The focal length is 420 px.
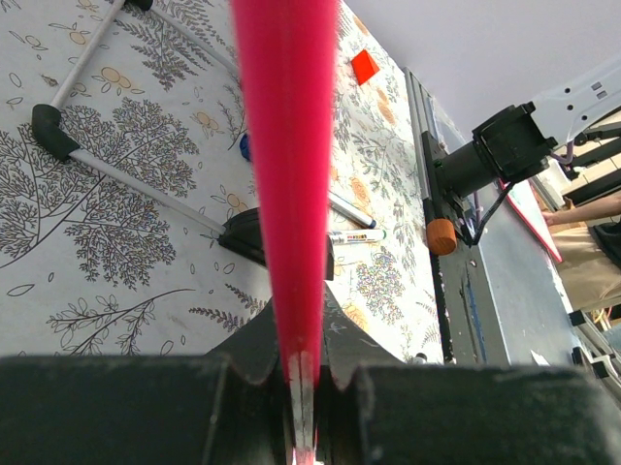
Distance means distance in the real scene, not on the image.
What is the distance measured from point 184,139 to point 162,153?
0.075ft

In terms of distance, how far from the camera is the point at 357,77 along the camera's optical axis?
54.8 centimetres

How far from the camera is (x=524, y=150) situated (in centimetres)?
49.3

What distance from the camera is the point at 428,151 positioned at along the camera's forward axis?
1.972ft

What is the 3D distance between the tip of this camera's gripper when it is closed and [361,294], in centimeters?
16.9

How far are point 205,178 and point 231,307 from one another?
80mm

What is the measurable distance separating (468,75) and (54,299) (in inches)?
32.67

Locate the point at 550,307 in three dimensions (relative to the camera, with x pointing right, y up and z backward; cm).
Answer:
(42.9, -13.4, -73.9)

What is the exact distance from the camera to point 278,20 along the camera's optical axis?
0.119ft

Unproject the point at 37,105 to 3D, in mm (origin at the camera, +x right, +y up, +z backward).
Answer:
(-122, 57, -184)

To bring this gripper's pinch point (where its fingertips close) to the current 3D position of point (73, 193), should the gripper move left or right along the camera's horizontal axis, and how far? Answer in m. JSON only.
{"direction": "left", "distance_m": 0.101}

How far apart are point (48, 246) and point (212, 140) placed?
13.1cm

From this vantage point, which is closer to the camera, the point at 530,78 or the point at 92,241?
the point at 92,241

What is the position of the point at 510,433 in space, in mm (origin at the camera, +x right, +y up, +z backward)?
(14, -14, -30)

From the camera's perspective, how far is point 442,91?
83.0cm

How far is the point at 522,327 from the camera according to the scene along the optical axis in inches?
22.01

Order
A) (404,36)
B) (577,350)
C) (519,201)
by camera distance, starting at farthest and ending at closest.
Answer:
(519,201), (404,36), (577,350)

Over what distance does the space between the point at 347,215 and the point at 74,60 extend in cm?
21.5

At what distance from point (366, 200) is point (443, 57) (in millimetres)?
529

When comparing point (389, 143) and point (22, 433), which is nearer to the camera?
point (22, 433)

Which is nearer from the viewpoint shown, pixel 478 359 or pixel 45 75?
pixel 45 75

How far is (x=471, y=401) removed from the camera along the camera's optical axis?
0.031 metres

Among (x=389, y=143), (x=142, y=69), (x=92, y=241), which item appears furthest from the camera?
(x=389, y=143)

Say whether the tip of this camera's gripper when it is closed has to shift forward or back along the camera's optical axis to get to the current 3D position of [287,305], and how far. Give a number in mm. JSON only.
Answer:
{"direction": "back", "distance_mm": 90}

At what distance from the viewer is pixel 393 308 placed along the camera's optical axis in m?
0.336

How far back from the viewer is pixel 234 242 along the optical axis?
232mm

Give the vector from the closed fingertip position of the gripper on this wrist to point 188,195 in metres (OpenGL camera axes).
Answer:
(-0.065, 0.041, -0.081)
